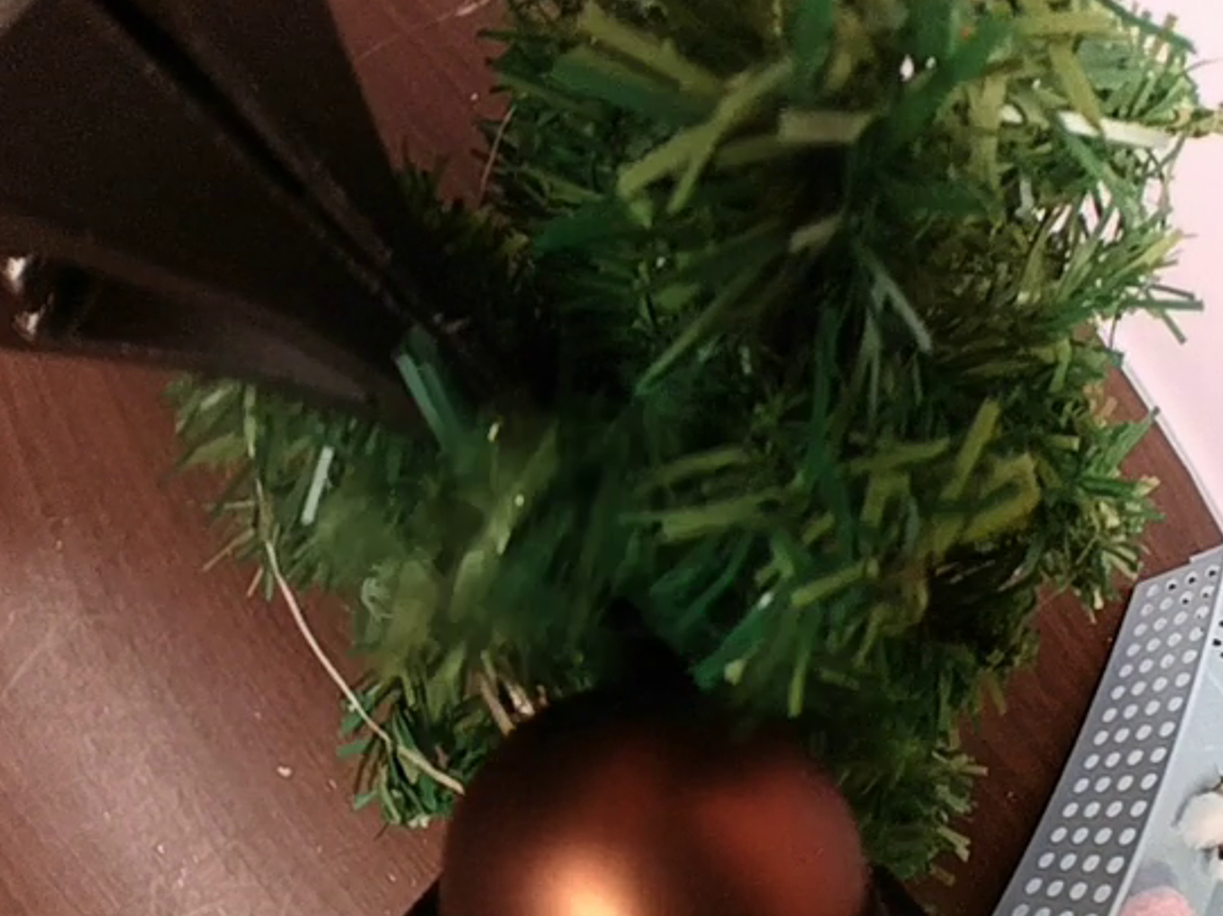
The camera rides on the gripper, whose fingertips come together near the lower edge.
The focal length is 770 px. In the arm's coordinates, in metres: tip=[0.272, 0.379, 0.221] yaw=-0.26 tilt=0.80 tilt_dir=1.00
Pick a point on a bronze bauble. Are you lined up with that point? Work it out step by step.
Bronze bauble: at (655, 872)
Where the gripper would land if lowered vertically: (666, 910)
Error right in the image ≈ -0.010 m
Error up in the image ≈ 0.010 m
Image right, in the arm's axes = (cos(yaw), sin(yaw)) = (cos(-0.26), sin(-0.26)) = (0.966, -0.257)
Image up, in the arm's axes = (-sin(yaw), cos(yaw)) = (0.257, 0.966)
Move = error right × image right + error up × image up = -0.010 × (0.966, -0.257) + 0.010 × (0.257, 0.966) = (-0.007, 0.012) m
Target = tip + move = (0.272, 0.379) + (-0.007, 0.012) = (0.265, 0.391) m
Distance to move = √((-0.007)² + 0.012²) = 0.014 m
Lined up (within 0.02 m)? 0.014 < 0.02, so yes
